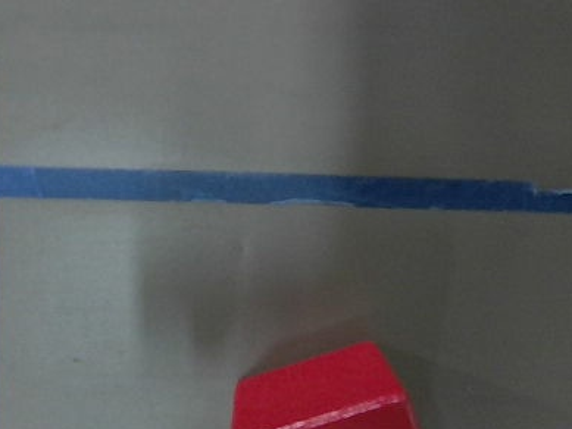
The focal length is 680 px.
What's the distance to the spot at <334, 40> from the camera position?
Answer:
19.5 cm
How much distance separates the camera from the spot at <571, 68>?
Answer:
19.9 cm
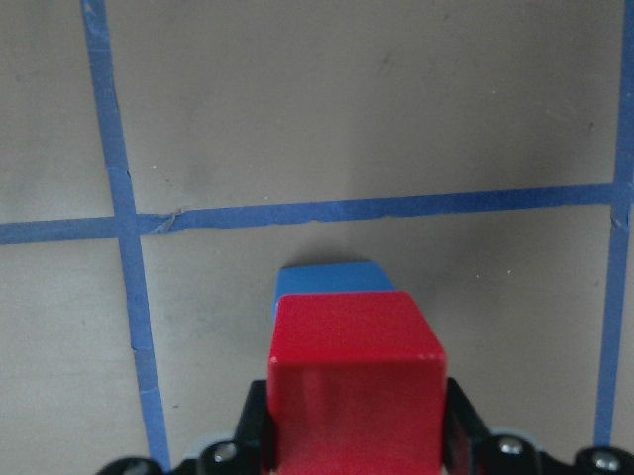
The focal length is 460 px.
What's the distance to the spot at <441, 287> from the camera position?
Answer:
22.8 cm
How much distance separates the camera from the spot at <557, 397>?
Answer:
24.5 cm
